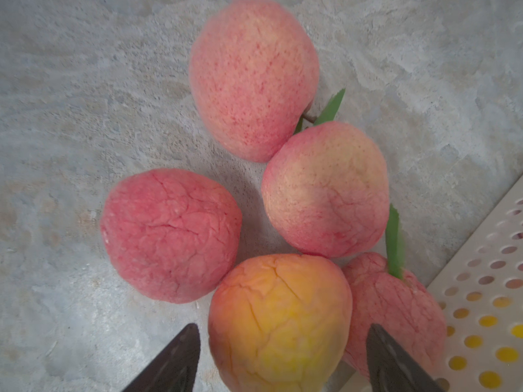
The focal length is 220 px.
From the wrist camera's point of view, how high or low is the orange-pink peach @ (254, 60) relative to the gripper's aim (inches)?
Up: 3.9 inches
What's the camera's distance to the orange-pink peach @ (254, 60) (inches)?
3.9 inches
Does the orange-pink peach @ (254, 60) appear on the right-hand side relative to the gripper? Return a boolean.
False
